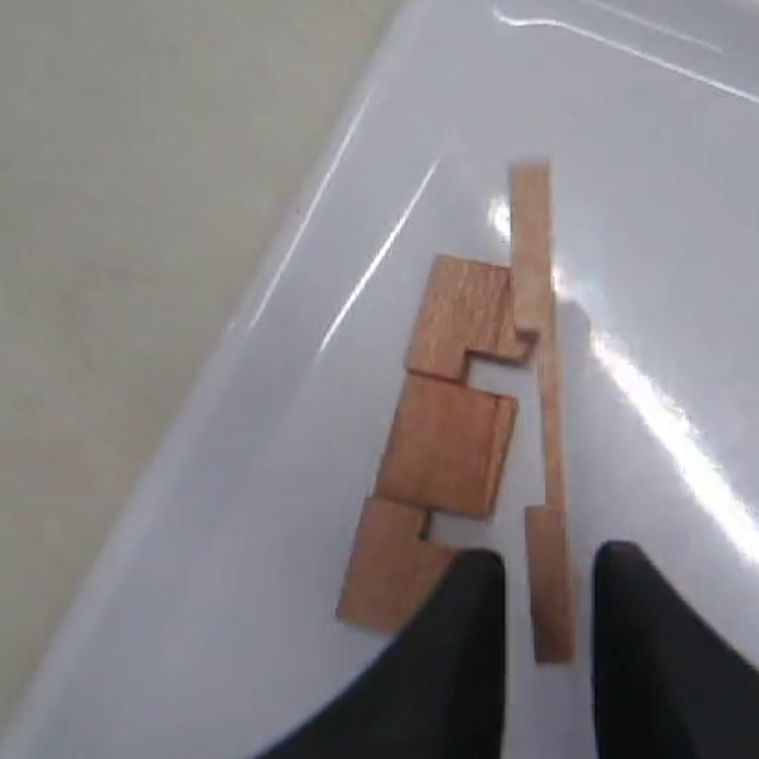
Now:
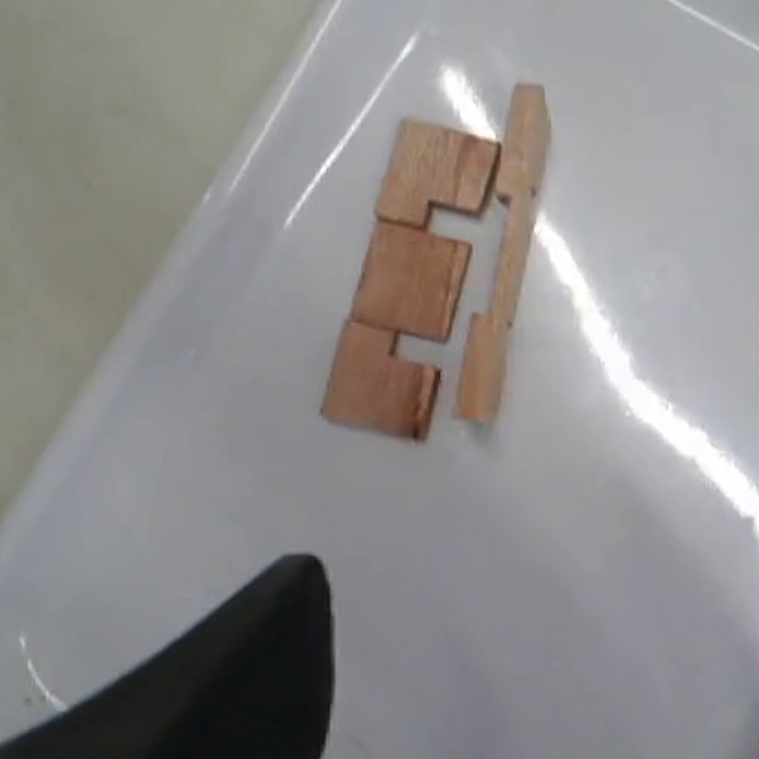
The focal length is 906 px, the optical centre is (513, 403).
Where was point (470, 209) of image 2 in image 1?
[514, 357]
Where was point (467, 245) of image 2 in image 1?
[511, 400]
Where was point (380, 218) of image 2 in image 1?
[410, 370]
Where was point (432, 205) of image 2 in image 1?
[469, 354]
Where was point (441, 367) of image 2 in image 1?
[493, 548]
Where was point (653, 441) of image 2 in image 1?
out of view
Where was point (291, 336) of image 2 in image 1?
[314, 523]
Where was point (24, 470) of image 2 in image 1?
[13, 708]
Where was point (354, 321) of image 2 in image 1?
[379, 497]
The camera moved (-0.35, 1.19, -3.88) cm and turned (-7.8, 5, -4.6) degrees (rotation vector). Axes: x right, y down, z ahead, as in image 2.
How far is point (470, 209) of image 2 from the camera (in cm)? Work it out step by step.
In image 1: (514, 357)
Lens distortion: small
Without the rotation = (514, 357) rotated by (7.8, -5, 4.6) degrees = (443, 228)
Shift in x = 443 − 470 = -27 px
Pixels from centre = 443 − 513 = -70 px
Depth = (focal length × move right − pixels from centre × move ahead) ÷ shift = (906 × (-0.35) − (-70) × (-3.88)) ÷ (-27) = (-317.1 − 271.6) ÷ (-27) = -588.7 ÷ (-27) = 21.8 cm
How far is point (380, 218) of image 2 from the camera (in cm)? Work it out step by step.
In image 1: (410, 370)
Lens distortion: small
Without the rotation = (410, 370) rotated by (7.8, -5, 4.6) degrees = (335, 232)
Shift in x = 335 − 380 = -45 px
Pixels from centre = 335 − 513 = -178 px
Depth = (focal length × move right − pixels from centre × move ahead) ÷ shift = (906 × (-0.35) − (-178) × (-3.88)) ÷ (-45) = (-317.1 − 690.64) ÷ (-45) = -1007.74 ÷ (-45) = 22.4 cm
